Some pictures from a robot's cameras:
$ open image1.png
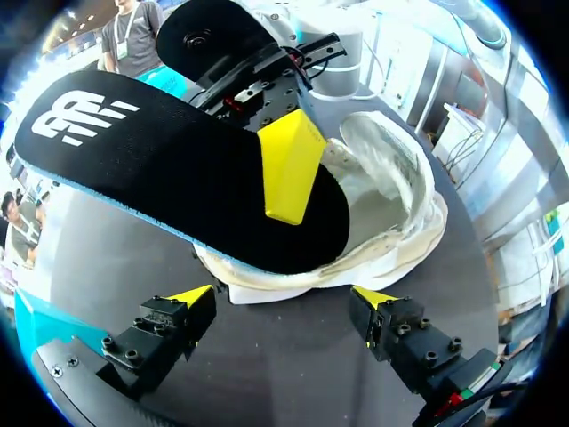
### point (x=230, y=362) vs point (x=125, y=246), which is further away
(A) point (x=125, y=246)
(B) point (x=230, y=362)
(A)

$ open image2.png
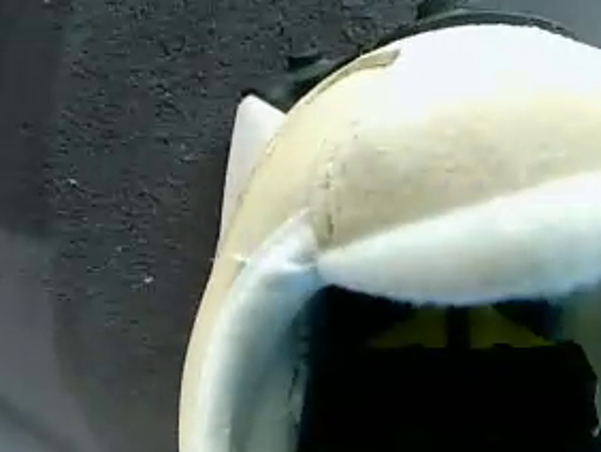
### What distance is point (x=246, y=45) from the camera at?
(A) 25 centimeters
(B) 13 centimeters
(B)

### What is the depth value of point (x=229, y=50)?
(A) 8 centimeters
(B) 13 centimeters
(B)

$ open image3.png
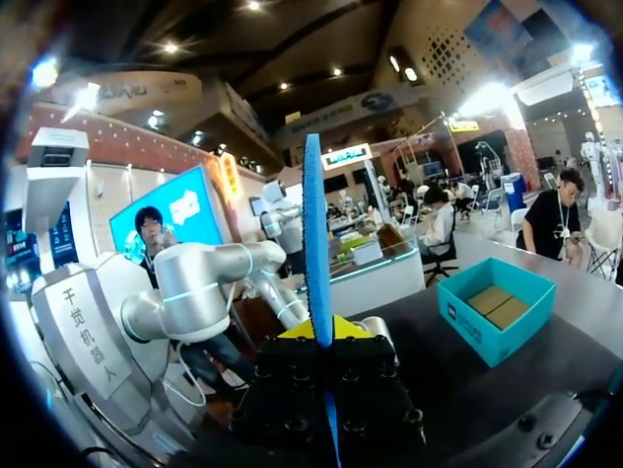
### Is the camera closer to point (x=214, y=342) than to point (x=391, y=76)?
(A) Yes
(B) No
(A)

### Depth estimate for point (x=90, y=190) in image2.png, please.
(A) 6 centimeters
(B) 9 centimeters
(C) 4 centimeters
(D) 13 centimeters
(D)

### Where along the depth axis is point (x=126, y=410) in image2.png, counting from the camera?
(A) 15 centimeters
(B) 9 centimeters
(A)

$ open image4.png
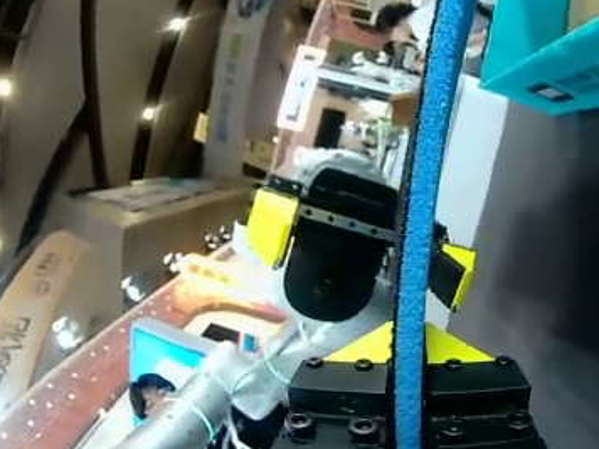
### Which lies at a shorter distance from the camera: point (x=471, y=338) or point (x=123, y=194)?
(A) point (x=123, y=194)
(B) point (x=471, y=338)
(B)

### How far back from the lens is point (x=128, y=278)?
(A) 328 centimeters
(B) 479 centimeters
(B)

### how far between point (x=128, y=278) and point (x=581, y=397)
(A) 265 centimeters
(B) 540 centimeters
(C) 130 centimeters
(B)

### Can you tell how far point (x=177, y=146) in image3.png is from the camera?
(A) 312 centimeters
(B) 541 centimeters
(A)

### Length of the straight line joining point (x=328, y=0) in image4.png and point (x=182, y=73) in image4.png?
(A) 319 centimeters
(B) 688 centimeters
(A)

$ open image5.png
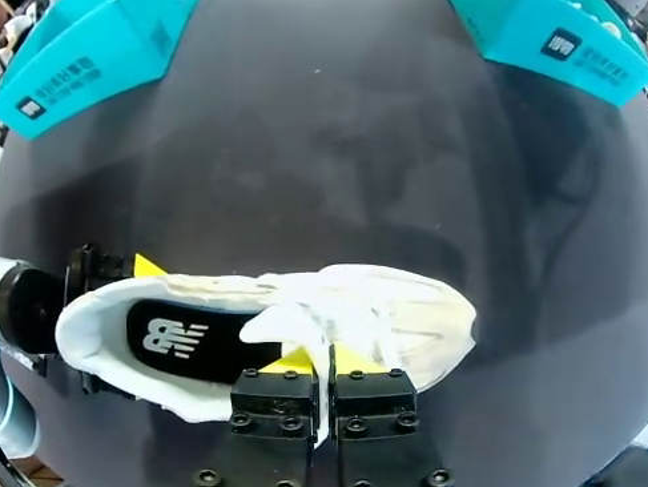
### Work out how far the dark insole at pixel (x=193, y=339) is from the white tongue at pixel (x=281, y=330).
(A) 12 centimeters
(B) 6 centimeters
(A)

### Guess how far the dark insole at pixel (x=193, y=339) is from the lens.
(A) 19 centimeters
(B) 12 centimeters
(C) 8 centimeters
(A)

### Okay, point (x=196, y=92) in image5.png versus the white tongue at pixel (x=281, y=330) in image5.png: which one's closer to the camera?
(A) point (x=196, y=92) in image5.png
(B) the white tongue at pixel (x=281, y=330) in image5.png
(B)

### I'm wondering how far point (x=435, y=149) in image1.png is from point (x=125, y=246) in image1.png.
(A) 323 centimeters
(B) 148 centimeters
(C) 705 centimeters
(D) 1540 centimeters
(B)

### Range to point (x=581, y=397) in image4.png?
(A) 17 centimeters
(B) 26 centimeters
(B)

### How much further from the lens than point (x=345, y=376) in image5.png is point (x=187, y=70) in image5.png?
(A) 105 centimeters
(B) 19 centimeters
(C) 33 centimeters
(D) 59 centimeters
(B)

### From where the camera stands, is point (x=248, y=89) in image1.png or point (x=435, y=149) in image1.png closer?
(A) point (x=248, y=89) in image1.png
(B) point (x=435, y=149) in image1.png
(A)

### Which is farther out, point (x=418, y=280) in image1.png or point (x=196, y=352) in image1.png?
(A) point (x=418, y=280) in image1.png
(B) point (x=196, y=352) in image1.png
(A)

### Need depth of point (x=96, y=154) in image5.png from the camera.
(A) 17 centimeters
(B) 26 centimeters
(B)

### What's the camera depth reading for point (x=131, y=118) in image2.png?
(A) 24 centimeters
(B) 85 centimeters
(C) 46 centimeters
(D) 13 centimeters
(D)

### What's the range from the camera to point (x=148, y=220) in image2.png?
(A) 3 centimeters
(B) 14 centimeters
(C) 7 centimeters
(B)

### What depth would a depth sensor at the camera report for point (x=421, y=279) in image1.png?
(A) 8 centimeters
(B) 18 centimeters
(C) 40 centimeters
(B)

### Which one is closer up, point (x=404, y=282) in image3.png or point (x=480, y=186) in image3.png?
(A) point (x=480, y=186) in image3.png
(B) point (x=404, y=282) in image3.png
(B)

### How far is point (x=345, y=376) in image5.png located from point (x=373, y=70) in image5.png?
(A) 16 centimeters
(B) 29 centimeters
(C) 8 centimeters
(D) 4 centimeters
(B)

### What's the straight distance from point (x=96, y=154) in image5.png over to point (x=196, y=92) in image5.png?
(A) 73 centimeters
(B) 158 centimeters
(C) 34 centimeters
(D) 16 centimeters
(D)

